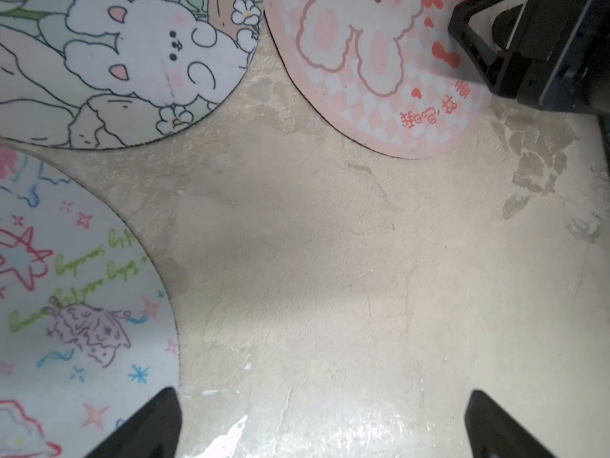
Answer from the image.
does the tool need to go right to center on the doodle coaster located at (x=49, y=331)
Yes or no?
No.
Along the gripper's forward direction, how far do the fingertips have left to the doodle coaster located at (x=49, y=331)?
3.1cm.
